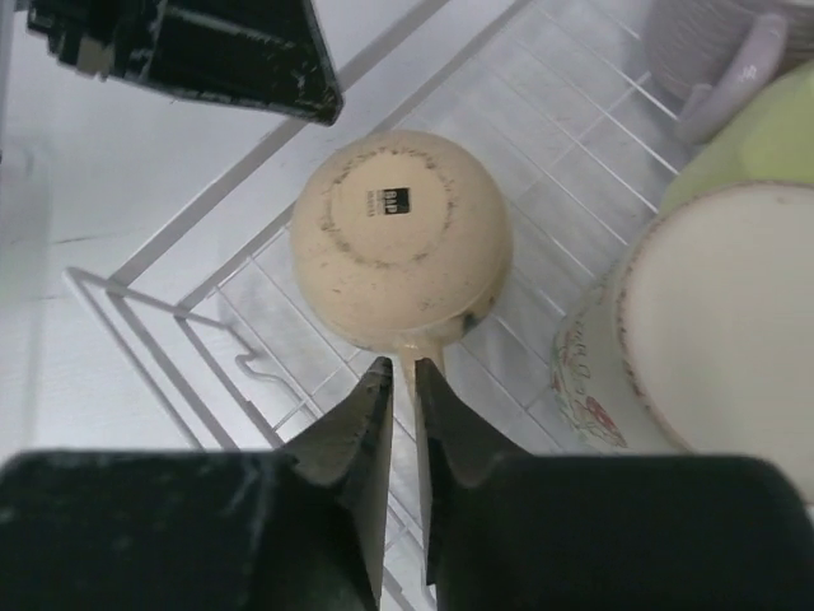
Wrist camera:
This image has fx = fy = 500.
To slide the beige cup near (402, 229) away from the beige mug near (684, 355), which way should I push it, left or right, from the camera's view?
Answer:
left
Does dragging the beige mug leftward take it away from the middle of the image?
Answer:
no
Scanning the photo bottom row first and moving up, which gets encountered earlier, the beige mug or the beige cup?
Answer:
the beige mug
